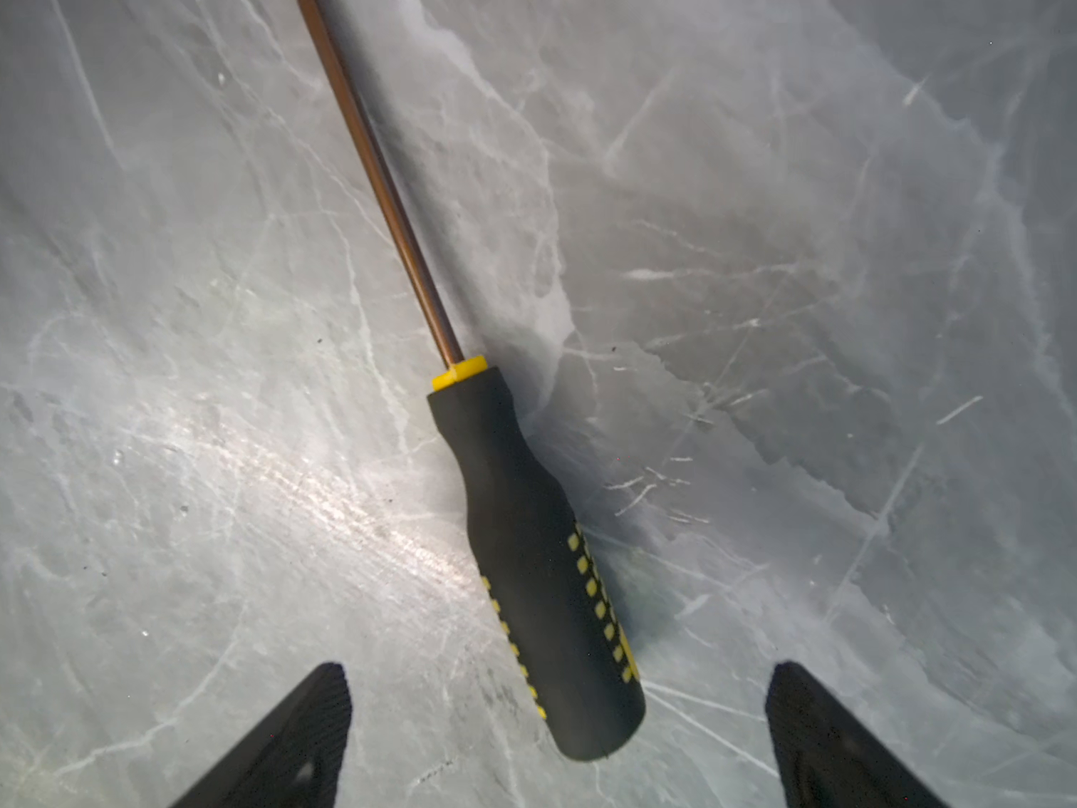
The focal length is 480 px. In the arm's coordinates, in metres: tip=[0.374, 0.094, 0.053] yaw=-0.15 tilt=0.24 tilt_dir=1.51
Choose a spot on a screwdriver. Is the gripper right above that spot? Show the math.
Screwdriver: at (528, 533)
Going straight down, the gripper lands at: (566, 634)
Gap right in the image ≈ -0.008 m
Gap up in the image ≈ 0.022 m
Image right, in the arm's axes = (cos(yaw), sin(yaw)) = (cos(-0.15), sin(-0.15)) = (0.989, -0.149)
Image up, in the arm's axes = (-sin(yaw), cos(yaw)) = (0.149, 0.989)
Move = gap right * image right + gap up * image up = -0.008 * (0.989, -0.149) + 0.022 * (0.149, 0.989) = (-0.005, 0.023) m
Goal = tip + move = (0.374, 0.094) + (-0.005, 0.023) = (0.369, 0.117) m
Distance to move = sqrt((-0.005)^2 + 0.023^2) = 0.024 m
Lined up (within 0.02 m)? 0.024 >= 0.02, so no
